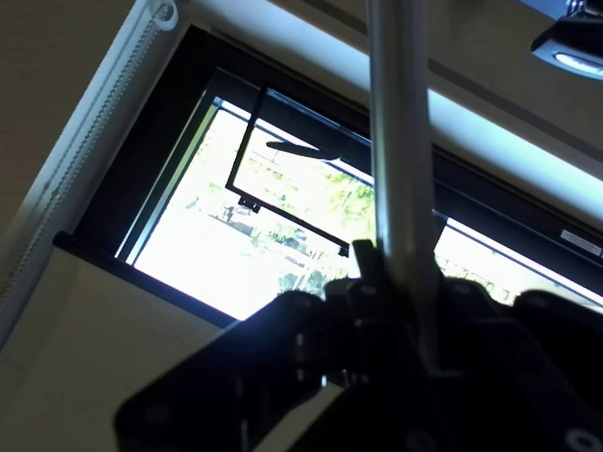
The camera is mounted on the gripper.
Say the depth of pixel x=451, y=172. Round it.
Answer:
roughly 61 centimeters
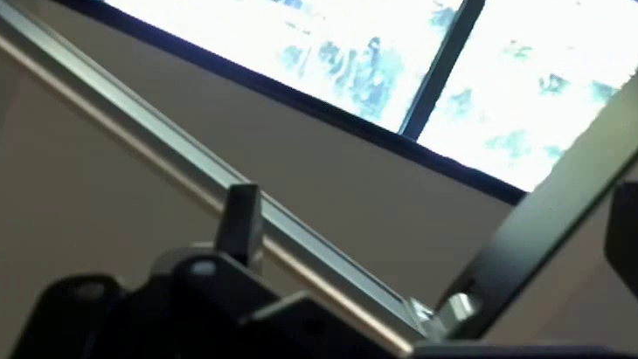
Say the depth of pixel x=371, y=197. Round it.
Answer:
roughly 61 centimeters
